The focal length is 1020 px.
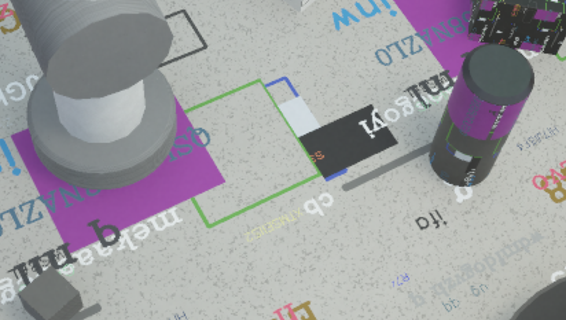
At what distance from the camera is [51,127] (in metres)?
0.783

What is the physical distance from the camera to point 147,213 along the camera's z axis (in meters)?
0.792

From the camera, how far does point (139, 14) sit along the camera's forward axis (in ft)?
2.092

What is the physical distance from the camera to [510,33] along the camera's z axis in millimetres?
875

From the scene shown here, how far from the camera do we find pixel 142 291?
2.499ft

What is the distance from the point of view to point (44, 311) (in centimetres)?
71.9
